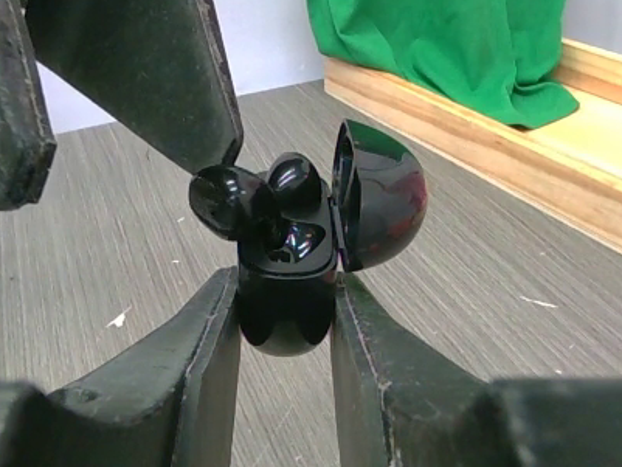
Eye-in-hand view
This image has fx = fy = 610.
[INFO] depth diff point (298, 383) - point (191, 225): -13.4 cm
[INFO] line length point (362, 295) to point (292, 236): 1.9 cm
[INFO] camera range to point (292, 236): 12.2 cm
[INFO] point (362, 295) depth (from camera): 12.5 cm
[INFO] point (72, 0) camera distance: 13.9 cm
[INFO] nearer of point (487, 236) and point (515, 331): point (515, 331)
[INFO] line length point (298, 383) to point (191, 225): 19.1 cm
